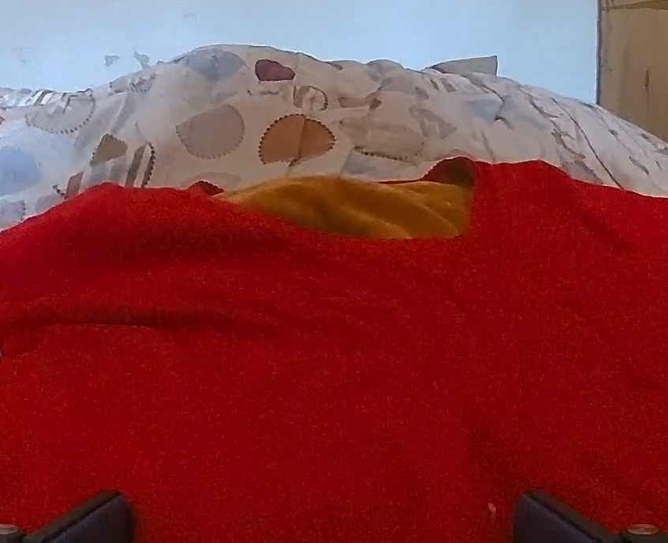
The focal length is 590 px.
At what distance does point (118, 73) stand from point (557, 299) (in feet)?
4.349

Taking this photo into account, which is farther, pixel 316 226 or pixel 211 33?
pixel 211 33

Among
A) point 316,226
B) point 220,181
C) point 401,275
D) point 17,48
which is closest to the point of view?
point 401,275

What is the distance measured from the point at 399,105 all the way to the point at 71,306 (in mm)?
415

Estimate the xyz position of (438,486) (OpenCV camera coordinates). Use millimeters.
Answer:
(29, 57, 152)

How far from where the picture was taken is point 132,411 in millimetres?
184

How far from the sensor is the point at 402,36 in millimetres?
1360

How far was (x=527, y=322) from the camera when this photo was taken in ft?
0.794

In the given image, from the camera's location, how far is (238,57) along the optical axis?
24.23 inches

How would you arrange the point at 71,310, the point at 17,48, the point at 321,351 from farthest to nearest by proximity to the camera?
1. the point at 17,48
2. the point at 71,310
3. the point at 321,351

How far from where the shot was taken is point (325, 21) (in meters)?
1.333

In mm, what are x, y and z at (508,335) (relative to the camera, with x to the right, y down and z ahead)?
(71, 25, 234)

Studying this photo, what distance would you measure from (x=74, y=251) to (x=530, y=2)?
1.404 m

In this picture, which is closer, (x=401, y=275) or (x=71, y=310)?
(x=71, y=310)

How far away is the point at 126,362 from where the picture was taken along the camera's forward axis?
0.213m

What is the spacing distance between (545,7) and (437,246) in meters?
1.335

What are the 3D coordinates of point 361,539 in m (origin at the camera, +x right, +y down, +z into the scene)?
(0.007, 0.065, 0.135)

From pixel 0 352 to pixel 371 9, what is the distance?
4.260 ft

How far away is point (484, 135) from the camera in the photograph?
20.90 inches

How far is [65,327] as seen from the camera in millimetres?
242

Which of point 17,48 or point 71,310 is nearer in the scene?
point 71,310

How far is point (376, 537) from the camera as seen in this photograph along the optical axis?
0.136 m

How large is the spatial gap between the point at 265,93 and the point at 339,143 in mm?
123
